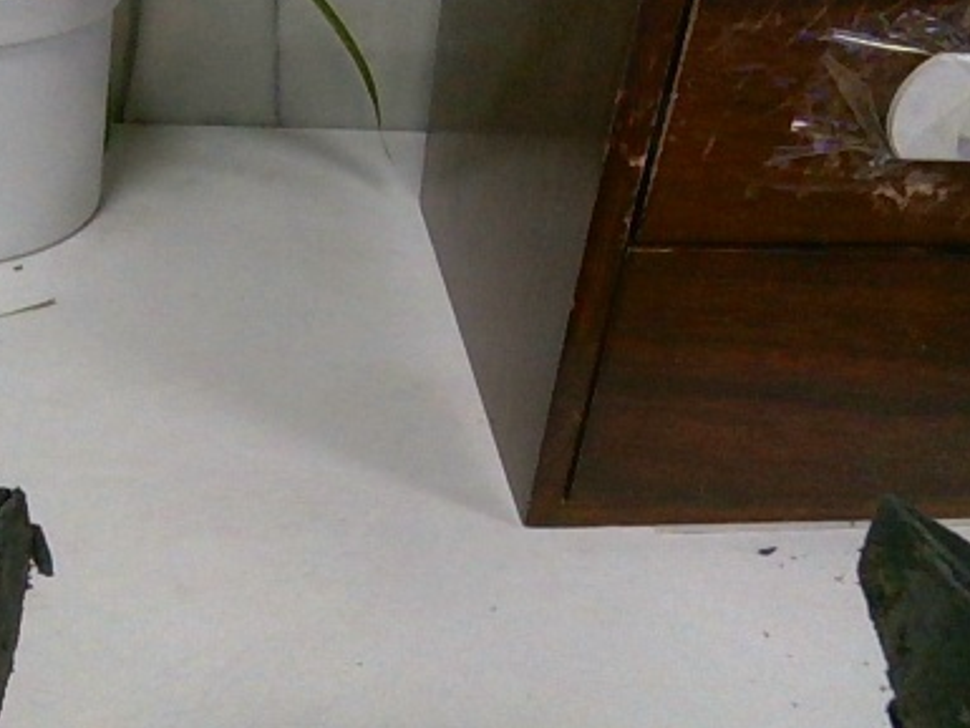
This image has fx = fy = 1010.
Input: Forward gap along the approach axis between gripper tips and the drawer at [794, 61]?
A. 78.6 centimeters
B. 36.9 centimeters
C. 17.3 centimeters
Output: C
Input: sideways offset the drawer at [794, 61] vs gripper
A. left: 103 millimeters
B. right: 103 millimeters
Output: B
